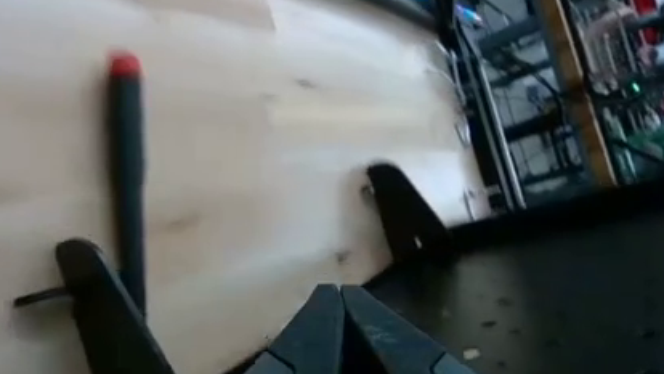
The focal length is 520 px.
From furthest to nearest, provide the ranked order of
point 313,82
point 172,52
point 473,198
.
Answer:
point 473,198, point 313,82, point 172,52

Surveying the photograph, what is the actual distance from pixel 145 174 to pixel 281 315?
101 mm

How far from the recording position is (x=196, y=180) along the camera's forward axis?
0.240 meters

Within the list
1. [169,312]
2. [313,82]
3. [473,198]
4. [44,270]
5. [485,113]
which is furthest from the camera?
[485,113]

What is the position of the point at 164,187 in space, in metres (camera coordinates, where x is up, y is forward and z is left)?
(0.000, 0.223, 0.073)

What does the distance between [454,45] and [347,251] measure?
0.406m

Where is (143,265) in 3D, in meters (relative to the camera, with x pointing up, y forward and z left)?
(-0.031, 0.199, 0.075)

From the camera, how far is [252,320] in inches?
9.65

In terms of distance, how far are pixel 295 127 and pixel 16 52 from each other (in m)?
0.169

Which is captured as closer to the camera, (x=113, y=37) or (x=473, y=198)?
(x=113, y=37)

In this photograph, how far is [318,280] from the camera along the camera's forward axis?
0.300 meters

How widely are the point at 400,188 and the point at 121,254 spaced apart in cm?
23.3

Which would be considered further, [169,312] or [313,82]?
[313,82]

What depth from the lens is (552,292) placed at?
0.860 feet

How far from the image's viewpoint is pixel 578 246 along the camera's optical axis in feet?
1.031

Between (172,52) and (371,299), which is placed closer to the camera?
(371,299)

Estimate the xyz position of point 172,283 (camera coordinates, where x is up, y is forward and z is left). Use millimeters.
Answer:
(-40, 212, 67)

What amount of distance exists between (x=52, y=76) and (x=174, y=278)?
0.092 meters

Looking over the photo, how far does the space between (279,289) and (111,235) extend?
100 millimetres

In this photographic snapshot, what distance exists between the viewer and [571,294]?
0.835ft

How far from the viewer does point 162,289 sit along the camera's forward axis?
0.207 m

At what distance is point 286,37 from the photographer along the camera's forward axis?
1.126ft

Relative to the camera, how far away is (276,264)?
0.893ft
